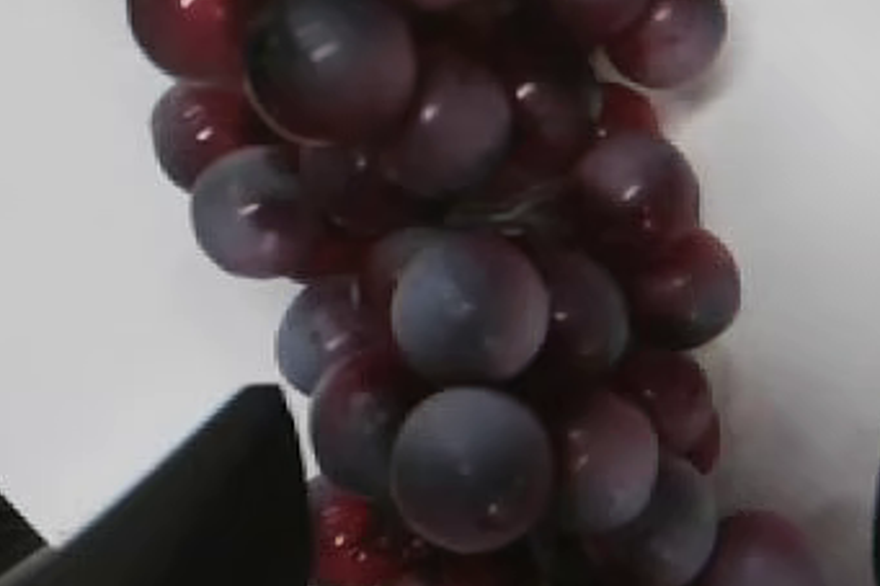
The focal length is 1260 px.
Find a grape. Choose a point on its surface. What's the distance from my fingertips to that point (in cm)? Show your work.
Where the fingertips would meet: at (602, 487), depth ≈ 12.1 cm
Grape: at (331, 50), depth ≈ 11.3 cm
Forward = object depth - fingertip depth = 11.3 - 12.1 = -0.8 cm
Right of the fingertips ≈ -2.4 cm
Down from the fingertips ≈ -4.1 cm
Distance = sqrt(forward^2 + right^2 + down^2) = sqrt((-0.8)^2 + (-2.4)^2 + (-4.1)^2) = 4.8 cm
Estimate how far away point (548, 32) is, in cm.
14.3
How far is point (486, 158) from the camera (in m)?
0.131
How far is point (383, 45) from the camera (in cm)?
11.7
